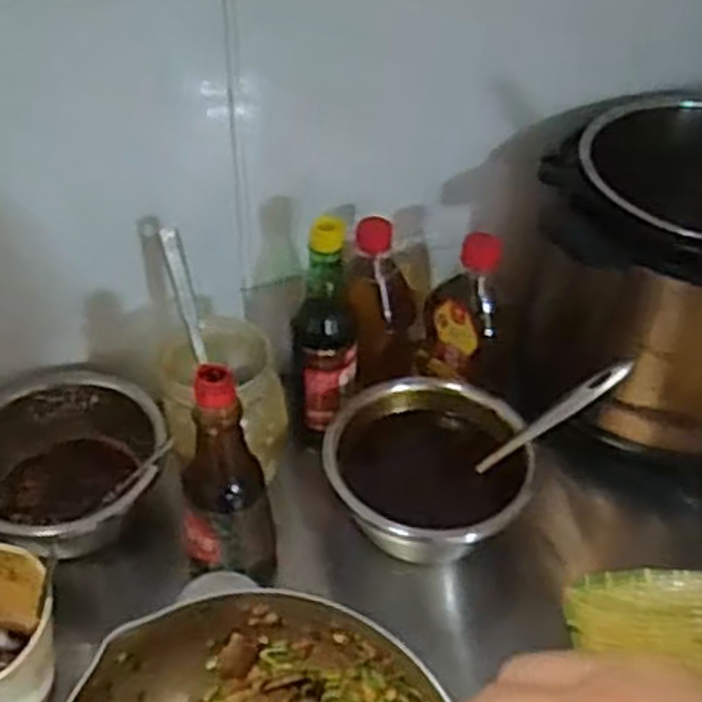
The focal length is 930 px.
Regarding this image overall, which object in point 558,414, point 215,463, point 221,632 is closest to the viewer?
point 221,632

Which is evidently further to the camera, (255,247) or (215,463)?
(255,247)

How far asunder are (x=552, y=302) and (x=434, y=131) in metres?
0.195

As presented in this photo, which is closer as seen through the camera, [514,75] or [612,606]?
[612,606]

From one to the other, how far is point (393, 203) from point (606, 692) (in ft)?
2.167

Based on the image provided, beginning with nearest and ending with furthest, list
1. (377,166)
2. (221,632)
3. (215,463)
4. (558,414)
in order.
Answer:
(221,632) < (215,463) < (558,414) < (377,166)

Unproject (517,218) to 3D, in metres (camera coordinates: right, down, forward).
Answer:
(0.150, -0.120, 0.845)

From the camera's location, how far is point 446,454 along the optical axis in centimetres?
94.8

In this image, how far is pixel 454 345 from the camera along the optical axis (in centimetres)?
83.6

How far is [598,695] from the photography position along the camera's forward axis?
0.871ft

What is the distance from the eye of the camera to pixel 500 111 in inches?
33.96

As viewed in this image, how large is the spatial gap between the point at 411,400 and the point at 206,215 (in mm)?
246

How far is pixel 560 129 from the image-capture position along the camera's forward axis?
0.821 metres

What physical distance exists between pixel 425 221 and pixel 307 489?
0.285 m

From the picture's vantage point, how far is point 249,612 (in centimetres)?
49.5

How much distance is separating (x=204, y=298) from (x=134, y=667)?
1.407 ft

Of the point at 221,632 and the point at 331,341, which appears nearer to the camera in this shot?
the point at 221,632

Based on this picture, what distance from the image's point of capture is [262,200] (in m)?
0.831

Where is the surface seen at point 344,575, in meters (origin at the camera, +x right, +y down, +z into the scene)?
(-0.007, 0.214, 0.893)

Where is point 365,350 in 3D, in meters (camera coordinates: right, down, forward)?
(0.013, -0.001, 0.833)

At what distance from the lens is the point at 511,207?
851 mm

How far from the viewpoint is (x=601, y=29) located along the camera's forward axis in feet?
2.769

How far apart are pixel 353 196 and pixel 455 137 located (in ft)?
0.365
